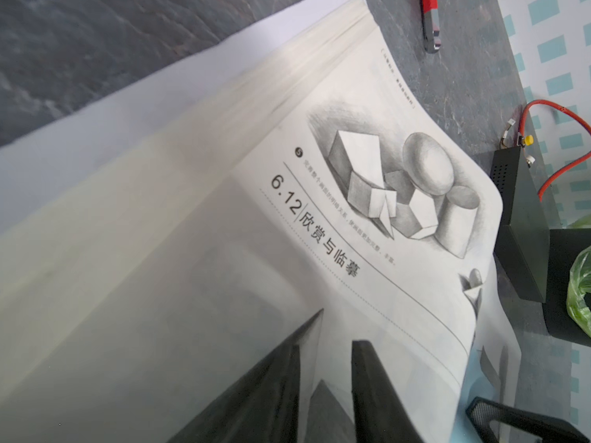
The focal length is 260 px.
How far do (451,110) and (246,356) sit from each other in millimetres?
244

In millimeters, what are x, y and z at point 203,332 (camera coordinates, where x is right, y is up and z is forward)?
(-30, -34, 93)

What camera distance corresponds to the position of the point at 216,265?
0.095 metres

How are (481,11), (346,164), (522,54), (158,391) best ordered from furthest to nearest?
1. (522,54)
2. (481,11)
3. (346,164)
4. (158,391)

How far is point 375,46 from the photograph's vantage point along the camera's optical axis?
0.507 feet

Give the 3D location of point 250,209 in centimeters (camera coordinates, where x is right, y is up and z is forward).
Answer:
(-1.7, 0.5, 10.3)

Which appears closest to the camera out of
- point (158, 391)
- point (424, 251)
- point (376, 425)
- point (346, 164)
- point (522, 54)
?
point (376, 425)

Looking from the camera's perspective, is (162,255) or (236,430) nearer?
(236,430)

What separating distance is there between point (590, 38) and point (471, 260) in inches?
16.84

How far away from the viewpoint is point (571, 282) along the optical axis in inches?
13.31

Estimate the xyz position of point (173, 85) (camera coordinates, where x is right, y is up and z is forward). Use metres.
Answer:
(-0.041, 0.044, 0.093)

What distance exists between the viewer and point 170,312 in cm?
8.8

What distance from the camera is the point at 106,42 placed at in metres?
0.084

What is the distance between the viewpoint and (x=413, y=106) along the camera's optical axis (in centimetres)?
17.5

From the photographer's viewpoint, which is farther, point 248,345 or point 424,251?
point 424,251

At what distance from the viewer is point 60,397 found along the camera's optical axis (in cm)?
7.4

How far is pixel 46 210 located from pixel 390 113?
0.523 feet

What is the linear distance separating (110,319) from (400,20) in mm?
227

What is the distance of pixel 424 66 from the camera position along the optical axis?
0.195 metres

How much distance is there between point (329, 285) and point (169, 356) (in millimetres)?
65

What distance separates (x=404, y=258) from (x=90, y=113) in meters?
0.145

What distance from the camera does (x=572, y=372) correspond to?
1.891ft

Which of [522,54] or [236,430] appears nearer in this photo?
[236,430]
